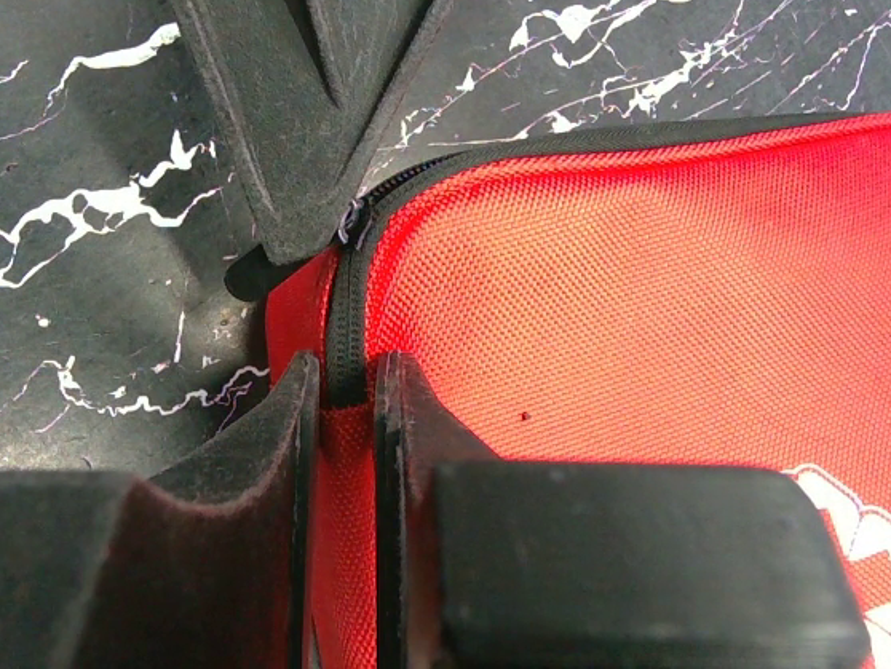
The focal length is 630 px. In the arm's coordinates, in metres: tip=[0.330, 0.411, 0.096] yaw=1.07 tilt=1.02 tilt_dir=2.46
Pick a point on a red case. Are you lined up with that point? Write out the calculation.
Red case: pixel (674, 294)
Going straight down, the gripper lands at: (298, 361)
Error right in the picture ≈ 0.084 m
Error up in the picture ≈ 0.019 m
Picture right, in the arm's axes = (cos(yaw), sin(yaw)) = (cos(1.07), sin(1.07)) = (0.480, 0.877)
Picture up, in the arm's axes = (-sin(yaw), cos(yaw)) = (-0.877, 0.480)
Move = error right × picture right + error up × picture up = 0.084 × (0.480, 0.877) + 0.019 × (-0.877, 0.480) = (0.024, 0.083) m
New position = tip + move = (0.330, 0.411) + (0.024, 0.083) = (0.354, 0.494) m
Length of the move = √(0.024² + 0.083²) = 0.086 m
Lined up (within 0.02 m)? 0.086 ≥ 0.02, so no
